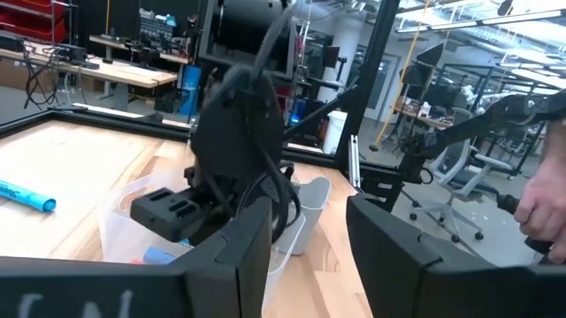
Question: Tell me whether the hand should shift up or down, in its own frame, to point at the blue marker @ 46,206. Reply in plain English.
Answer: Go down.

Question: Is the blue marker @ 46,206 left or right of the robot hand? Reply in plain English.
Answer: Pretty sure it's left.

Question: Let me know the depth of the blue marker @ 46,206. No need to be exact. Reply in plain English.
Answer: About 14 in from the camera.

